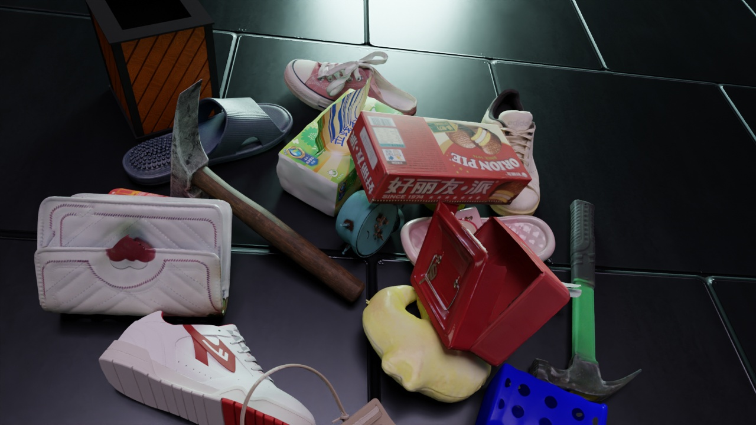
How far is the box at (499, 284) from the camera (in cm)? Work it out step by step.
Edges: (437, 203), (546, 321)
Real size parallel to the image plane ≈ 18.9 cm
Apparent size = sqrt((546 - 437)^2 + (321 - 203)^2) = 161 px
Focal length ≈ 540 px
Depth = focal length * real size / apparent size = 540 * 18.9 / 161 = 63.4 cm
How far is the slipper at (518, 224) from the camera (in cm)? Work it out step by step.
Edges: (400, 237), (553, 232)
Real size parallel to the image plane ≈ 21.2 cm
Apparent size = sqrt((553 - 400)^2 + (237 - 232)^2) = 153 px
Depth = focal length * real size / apparent size = 540 * 21.2 / 153 = 74.8 cm
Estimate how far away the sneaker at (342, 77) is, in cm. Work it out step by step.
Edges: (289, 90), (414, 96)
Real size parallel to the image plane ≈ 21.0 cm
Apparent size = sqrt((414 - 289)^2 + (96 - 90)^2) = 125 px
Depth = focal length * real size / apparent size = 540 * 21.0 / 125 = 90.7 cm
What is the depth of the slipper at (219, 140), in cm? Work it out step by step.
Edges: (122, 165), (289, 112)
Real size parallel to the image plane ≈ 26.2 cm
Apparent size = sqrt((289 - 122)^2 + (165 - 112)^2) = 175 px
Depth = focal length * real size / apparent size = 540 * 26.2 / 175 = 80.8 cm
